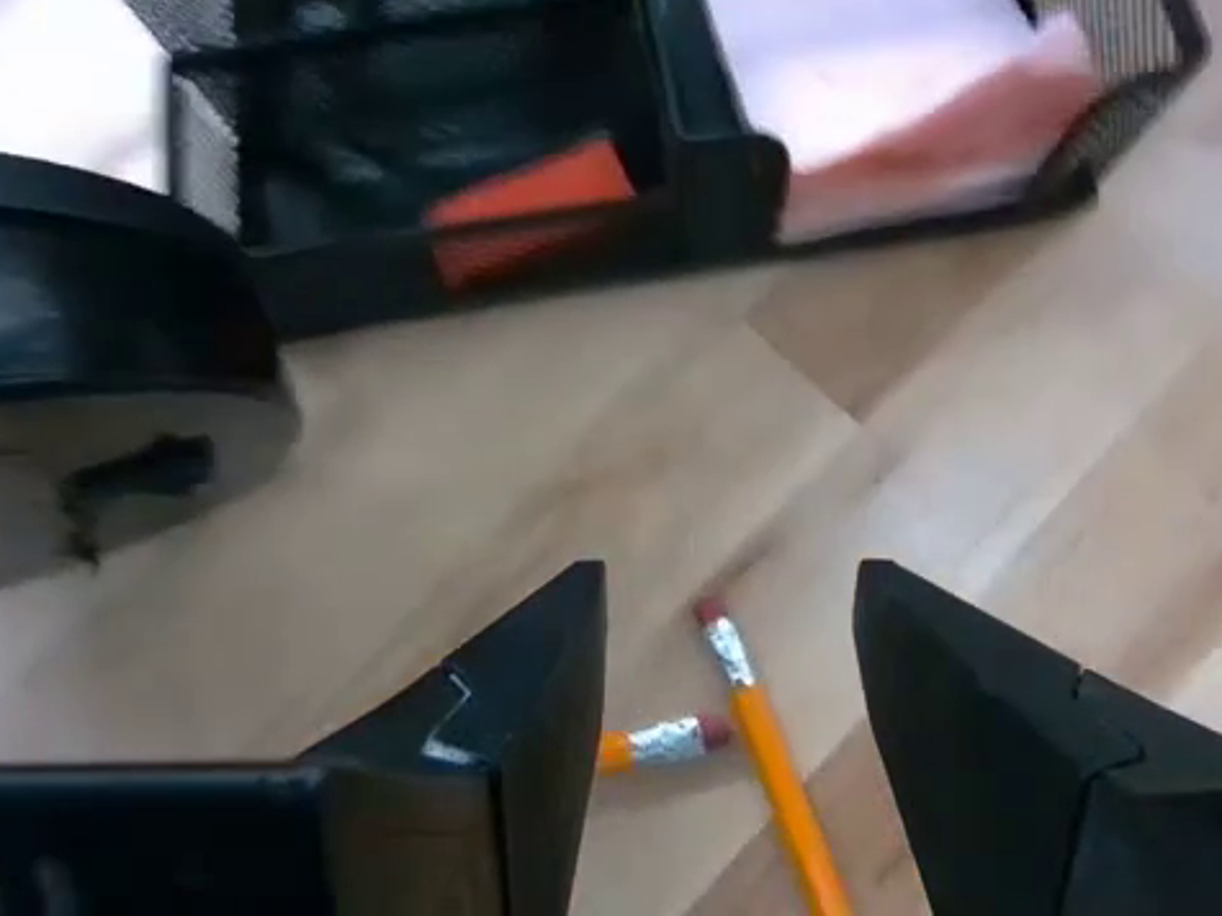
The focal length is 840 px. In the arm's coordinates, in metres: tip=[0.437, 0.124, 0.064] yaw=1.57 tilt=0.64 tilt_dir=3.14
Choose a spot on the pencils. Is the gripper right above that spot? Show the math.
Pencils: at (767, 760)
Going straight down, the gripper lands at: (722, 647)
Error right in the image ≈ 0.009 m
Error up in the image ≈ -0.023 m
Image right, in the arm's axes = (cos(yaw), sin(yaw)) = (cos(1.57), sin(1.57)) = (0.001, 1.000)
Image up, in the arm's axes = (-sin(yaw), cos(yaw)) = (-1.000, 0.001)
Move = error right × image right + error up × image up = 0.009 × (0.001, 1.000) + (-0.023) × (-1.000, 0.001) = (0.023, 0.009) m
New position = tip + move = (0.437, 0.124) + (0.023, 0.009) = (0.460, 0.133) m
Length of the move = √(0.023² + 0.009²) = 0.025 m
Lined up (within 0.02 m)? 0.025 ≥ 0.02, so no
